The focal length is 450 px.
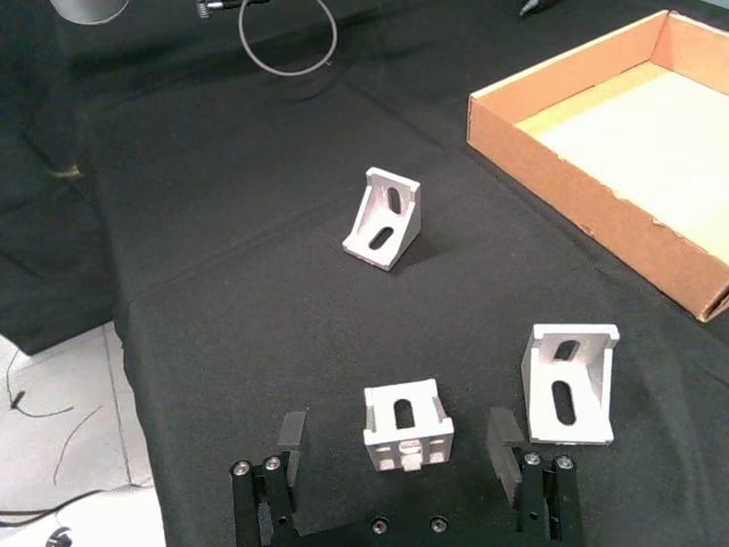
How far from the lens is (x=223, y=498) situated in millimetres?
206

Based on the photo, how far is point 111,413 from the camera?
1.055m

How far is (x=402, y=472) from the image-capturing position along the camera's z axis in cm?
20.4

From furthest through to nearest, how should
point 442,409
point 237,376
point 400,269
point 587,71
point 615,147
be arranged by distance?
1. point 587,71
2. point 615,147
3. point 400,269
4. point 237,376
5. point 442,409

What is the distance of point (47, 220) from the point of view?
0.950 meters

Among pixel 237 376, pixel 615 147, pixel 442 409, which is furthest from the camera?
pixel 615 147

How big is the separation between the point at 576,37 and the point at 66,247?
107.4cm

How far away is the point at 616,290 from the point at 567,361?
2.68 inches

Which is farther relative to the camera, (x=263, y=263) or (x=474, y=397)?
(x=263, y=263)

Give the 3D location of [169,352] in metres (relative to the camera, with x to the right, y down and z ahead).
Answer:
(-0.112, 0.045, 0.257)

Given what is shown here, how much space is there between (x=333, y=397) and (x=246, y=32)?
17.51 inches

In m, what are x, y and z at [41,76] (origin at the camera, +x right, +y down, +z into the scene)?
(-0.570, -0.350, 0.786)

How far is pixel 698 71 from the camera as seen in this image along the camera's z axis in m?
0.360

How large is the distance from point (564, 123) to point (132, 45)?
47.5 cm

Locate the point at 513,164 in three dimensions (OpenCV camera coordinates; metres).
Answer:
(0.103, -0.076, 0.309)

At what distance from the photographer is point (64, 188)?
0.926m

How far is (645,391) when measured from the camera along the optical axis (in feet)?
0.706

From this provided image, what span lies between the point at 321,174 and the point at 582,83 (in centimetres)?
22.7

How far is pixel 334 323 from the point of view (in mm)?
257

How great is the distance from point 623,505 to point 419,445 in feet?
0.296

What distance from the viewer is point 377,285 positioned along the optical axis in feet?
0.886

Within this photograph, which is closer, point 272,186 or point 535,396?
point 535,396

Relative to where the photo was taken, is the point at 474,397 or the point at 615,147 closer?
the point at 474,397
